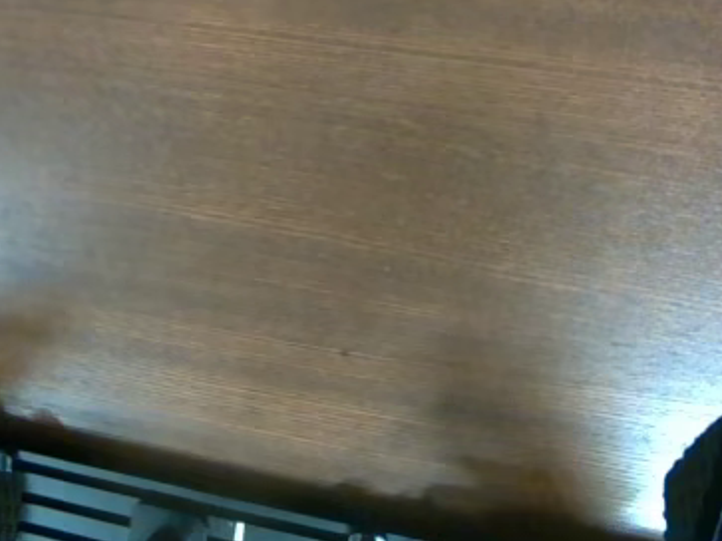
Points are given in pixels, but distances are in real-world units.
Question: Compute the norm of the vector from the point at column 498, row 532 to the point at column 229, row 152. Round it.
Answer: 26 cm

Question: What's the length of the vector from the point at column 122, row 319 to the point at column 247, row 160? Round it.
Answer: 12 cm

Question: how far between the point at column 518, row 406 and the point at column 380, row 219
Round it.
Answer: 13 cm

Question: What's the depth of the point at column 380, row 219 in this frame? Round it.
Answer: 35 cm

